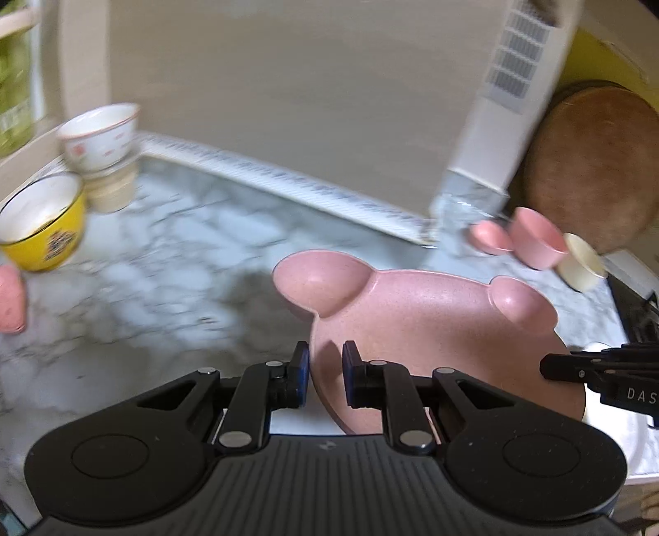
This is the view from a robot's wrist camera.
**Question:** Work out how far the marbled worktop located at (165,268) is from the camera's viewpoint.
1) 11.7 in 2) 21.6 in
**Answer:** 1

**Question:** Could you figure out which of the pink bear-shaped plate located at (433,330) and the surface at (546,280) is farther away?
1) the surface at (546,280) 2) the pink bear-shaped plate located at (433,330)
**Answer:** 1

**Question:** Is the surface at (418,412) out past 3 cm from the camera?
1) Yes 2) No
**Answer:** 1

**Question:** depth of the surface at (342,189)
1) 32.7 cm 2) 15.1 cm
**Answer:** 1

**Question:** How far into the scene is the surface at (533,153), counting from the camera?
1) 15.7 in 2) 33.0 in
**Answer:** 1

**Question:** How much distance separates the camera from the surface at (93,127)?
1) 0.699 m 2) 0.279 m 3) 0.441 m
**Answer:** 2

